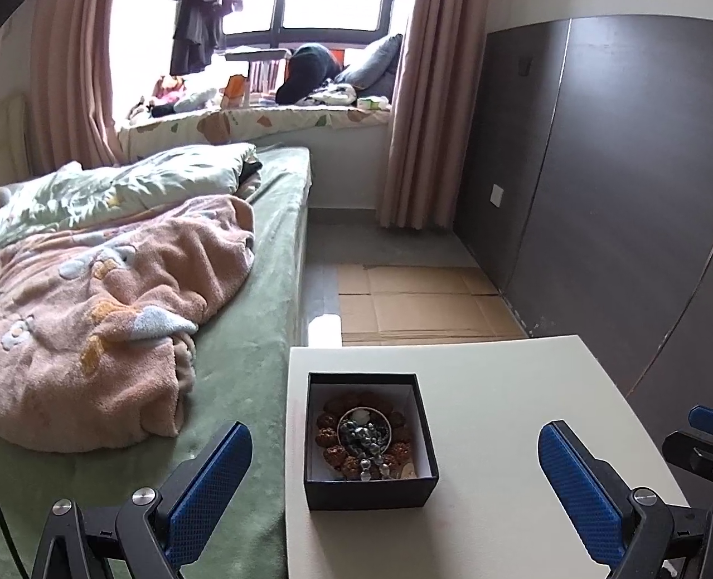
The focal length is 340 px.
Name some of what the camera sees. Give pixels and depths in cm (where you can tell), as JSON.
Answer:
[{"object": "small black open box", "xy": [371, 440], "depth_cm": 28.1}, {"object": "brown bead bracelet", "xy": [335, 435]}, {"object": "white table", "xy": [502, 493], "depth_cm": 25.9}, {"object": "green sheet", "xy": [246, 337], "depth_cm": 43.0}, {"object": "pink blanket", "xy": [95, 315]}, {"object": "dark wardrobe wall", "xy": [641, 187], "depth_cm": 60.3}]

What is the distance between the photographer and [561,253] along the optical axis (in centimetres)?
95.8

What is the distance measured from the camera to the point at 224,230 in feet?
1.981

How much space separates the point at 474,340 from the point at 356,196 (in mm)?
1062

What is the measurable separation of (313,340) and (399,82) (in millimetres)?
1198

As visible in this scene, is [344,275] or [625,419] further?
[344,275]

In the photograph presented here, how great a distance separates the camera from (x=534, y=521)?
229 millimetres

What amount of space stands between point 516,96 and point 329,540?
1535mm

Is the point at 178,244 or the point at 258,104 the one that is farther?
the point at 258,104

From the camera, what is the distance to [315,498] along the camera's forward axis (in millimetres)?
230

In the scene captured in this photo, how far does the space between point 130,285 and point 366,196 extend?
1.548m

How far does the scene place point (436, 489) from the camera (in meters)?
0.268

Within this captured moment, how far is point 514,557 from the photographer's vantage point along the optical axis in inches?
7.92

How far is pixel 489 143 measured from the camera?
142.3cm

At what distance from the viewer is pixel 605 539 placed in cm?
4.9

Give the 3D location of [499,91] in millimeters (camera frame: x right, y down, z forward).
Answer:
(619, -936, 1290)

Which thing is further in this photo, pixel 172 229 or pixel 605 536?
pixel 172 229

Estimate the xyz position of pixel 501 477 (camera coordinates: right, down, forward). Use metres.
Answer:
(0.138, 0.181, 0.274)
